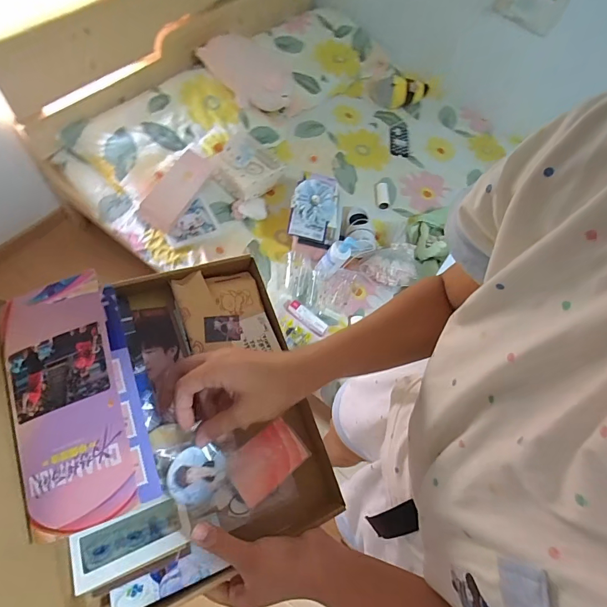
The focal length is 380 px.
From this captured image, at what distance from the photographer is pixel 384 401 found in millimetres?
569

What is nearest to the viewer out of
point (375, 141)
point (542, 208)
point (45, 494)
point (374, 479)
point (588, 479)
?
point (588, 479)

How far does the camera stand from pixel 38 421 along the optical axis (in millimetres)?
318

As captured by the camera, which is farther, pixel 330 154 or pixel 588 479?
pixel 330 154

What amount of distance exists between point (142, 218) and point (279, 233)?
0.439 meters

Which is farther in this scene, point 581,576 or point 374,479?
point 374,479

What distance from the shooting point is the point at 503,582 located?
9.38 inches

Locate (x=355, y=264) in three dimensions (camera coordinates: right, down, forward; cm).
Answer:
(17.4, -13.0, 127.7)

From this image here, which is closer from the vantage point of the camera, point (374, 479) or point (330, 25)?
point (374, 479)

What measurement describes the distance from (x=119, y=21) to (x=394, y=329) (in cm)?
135.8

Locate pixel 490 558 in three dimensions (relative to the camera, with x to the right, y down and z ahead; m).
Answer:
(0.123, 0.168, 0.251)

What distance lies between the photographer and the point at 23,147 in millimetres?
1244

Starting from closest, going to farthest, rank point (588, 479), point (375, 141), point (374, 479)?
point (588, 479)
point (374, 479)
point (375, 141)

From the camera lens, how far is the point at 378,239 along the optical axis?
1.390 meters

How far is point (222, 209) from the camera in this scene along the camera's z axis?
4.309ft

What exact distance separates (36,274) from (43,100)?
60.1cm

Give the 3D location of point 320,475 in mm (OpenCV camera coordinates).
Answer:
(20, 192, 425)

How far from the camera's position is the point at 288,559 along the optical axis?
34.9 centimetres

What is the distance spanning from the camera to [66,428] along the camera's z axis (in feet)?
1.020

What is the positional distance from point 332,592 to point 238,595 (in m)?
0.088

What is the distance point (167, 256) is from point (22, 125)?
58.0 centimetres

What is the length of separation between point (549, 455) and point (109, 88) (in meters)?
1.611

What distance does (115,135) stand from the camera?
49.55 inches
